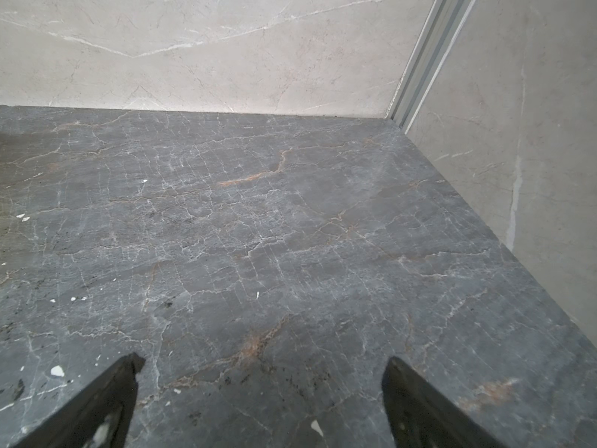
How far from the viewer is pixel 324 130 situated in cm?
38.8

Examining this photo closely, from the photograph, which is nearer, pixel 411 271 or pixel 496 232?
pixel 411 271

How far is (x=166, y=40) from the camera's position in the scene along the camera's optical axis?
0.331m

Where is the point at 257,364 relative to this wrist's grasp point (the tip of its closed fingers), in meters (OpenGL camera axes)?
(-0.013, -0.036, -0.070)

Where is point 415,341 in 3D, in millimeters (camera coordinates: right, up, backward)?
(83, -80, -197)

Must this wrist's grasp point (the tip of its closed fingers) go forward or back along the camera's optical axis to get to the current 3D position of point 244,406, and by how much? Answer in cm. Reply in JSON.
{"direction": "forward", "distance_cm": 5.4}

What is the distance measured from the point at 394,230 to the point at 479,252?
0.263ft

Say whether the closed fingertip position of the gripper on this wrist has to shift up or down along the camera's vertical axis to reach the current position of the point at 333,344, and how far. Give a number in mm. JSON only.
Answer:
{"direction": "down", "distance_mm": 29}

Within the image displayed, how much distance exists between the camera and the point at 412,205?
0.303 m

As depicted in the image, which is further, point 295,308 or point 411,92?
point 411,92

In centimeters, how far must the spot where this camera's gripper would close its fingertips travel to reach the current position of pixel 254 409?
7.7

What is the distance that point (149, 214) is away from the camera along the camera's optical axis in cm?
22.4

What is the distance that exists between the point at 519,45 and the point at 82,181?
0.504m

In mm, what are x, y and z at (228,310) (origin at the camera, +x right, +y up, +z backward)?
(-53, -60, -182)

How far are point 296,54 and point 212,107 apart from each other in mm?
153

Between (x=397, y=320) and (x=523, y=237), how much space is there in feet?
0.704

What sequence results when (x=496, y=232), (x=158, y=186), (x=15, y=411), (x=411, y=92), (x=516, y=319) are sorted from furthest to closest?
(x=411, y=92) > (x=496, y=232) > (x=158, y=186) > (x=516, y=319) > (x=15, y=411)

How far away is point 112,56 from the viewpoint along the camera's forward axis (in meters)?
0.323

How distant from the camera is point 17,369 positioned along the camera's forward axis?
13.0 cm

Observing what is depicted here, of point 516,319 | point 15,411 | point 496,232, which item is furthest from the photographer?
point 496,232

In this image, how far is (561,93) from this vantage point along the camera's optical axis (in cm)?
29.1

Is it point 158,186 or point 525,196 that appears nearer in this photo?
point 158,186

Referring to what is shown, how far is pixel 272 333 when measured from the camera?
0.178m

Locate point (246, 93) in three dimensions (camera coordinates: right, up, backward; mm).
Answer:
(-87, 200, -401)

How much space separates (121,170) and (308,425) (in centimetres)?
28.5

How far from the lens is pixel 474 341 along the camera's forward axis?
206 millimetres

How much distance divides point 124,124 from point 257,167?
0.201 m
